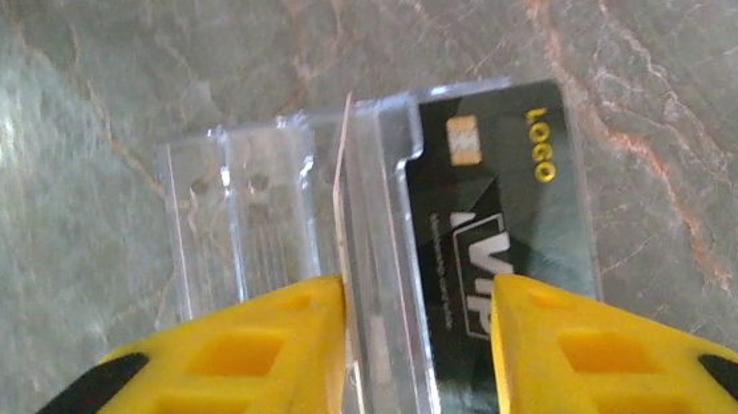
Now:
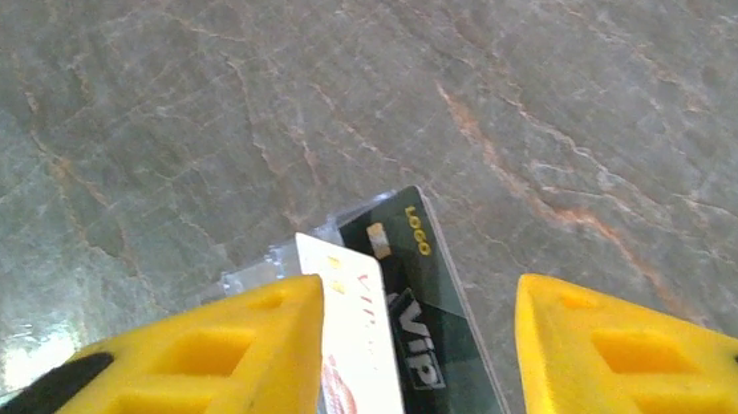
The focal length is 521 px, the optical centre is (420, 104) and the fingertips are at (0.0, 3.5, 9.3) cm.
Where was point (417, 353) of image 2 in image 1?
[485, 294]
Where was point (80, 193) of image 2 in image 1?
out of view
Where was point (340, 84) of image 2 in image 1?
out of view
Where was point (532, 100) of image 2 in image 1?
out of view
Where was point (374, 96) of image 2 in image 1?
out of view
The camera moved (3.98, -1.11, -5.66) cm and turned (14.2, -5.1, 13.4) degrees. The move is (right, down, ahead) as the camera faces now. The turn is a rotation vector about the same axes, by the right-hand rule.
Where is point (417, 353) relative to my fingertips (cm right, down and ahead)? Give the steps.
Match in image 1: (485, 294)
Lens distortion: small
Corrected for the turn = (485, 294) rotated by (-14.2, 5.1, -13.4) degrees = (610, 433)
Disparity in x = 610 - 417 = 193 px
Pixels from centre = 610 - 420 = 190 px
Depth = (focal length * move right - pixels from centre * move ahead) / disparity = (521 * 3.98 - 190 * (-5.66)) / 193 = (2073.58 - (-1075.4)) / 193 = 3148.98 / 193 = 16.3 cm
Right of the camera = (x - centre x) * depth / focal length = (417 - 420) * 16.3 / 521 = -0.1 cm
Down from the camera = (y - centre y) * depth / focal length = (353 - 104) * 16.3 / 521 = 7.8 cm
Offset = (right, down, depth) - fingertips = (-0.1, 7.8, 16.3) - (0.0, 3.5, 9.3) = (-0.1, 4.3, 7.0) cm
Would closing now pinch that exact spot? no
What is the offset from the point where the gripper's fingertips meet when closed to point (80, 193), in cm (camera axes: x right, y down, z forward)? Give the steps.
Match in image 1: out of view, so can't triangulate
Depth by eye ~ 26.0 cm
Right of the camera ~ -17.2 cm
Down from the camera ~ 4.5 cm
Offset = (right, down, depth) - fingertips = (-17.2, 4.5, 26.0) - (0.0, 3.5, 9.3) = (-17.2, 1.0, 16.7) cm
Would closing now pinch that exact spot? no
